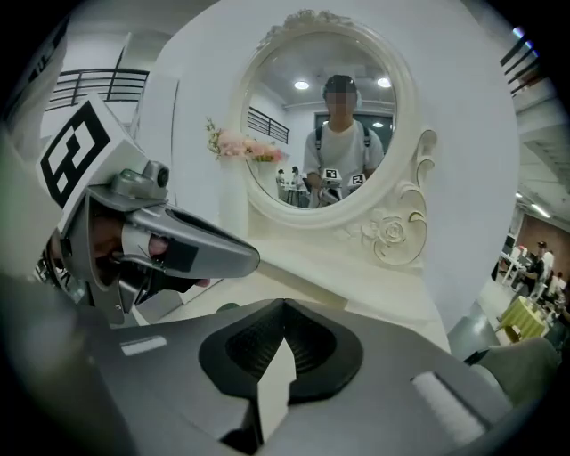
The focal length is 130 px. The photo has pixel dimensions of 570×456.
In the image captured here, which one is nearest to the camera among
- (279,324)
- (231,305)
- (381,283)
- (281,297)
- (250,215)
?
(279,324)

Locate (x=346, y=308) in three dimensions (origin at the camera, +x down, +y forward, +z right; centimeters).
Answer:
(16.0, 23.8, 12.4)

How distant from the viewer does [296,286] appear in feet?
1.15

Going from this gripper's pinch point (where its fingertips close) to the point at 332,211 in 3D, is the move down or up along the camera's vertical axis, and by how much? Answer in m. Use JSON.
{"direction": "up", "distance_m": 0.097}

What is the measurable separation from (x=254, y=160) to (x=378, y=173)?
1.285ft

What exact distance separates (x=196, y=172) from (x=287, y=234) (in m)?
0.65

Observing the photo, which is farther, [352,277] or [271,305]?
[352,277]

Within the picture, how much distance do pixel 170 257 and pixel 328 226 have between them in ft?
1.02

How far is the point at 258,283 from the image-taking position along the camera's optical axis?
1.156ft

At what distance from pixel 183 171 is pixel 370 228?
1.03 meters

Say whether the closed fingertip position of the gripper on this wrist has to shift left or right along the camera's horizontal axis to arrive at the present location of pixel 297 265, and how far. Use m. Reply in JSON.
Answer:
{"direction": "right", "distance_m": 0.035}

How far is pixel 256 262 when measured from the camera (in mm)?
117

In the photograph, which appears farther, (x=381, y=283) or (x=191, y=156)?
(x=191, y=156)

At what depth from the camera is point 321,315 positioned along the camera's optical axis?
76mm

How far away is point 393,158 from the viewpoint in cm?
21.5

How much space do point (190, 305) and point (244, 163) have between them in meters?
0.39

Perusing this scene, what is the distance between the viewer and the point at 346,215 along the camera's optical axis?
291 millimetres

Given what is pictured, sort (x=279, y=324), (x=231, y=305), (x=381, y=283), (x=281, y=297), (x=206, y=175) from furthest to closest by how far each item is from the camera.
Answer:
(x=206, y=175) > (x=281, y=297) > (x=231, y=305) > (x=381, y=283) > (x=279, y=324)

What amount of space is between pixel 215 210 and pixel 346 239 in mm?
606

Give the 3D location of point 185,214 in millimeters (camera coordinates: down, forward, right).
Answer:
(-16, 114, -97)

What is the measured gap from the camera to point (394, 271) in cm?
26.5

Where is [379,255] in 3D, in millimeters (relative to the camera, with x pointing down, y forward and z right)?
(59, 279, 225)

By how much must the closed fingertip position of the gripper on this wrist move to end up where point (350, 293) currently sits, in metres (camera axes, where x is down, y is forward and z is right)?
(0.060, 0.108, 0.124)

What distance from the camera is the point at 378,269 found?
0.28m

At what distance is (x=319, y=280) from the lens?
249 mm

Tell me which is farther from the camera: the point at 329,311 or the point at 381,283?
the point at 381,283

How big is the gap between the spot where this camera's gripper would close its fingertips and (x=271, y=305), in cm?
1.2
